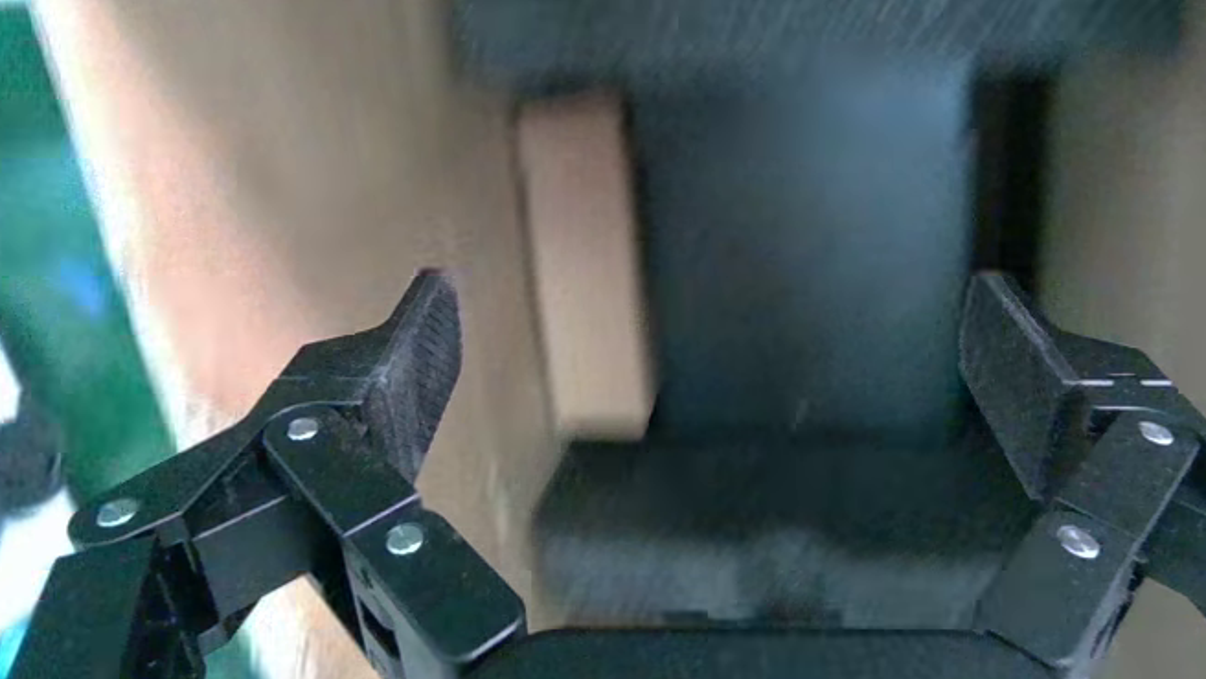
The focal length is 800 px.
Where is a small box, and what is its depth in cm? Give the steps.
Position in the image: (585, 265)
Edge pixels: (532, 278), (641, 261)
Span in the image = sqrt((641 - 532)^2 + (278 - 261)^2) = 110 px
Real span ≈ 6.1 cm
Distance from the camera = focal length * real span / span in the image = 800 * 6.1 / 110 = 44.4 cm
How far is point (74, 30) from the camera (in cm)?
17.8
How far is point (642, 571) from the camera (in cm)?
41.4
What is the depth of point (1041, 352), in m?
0.129
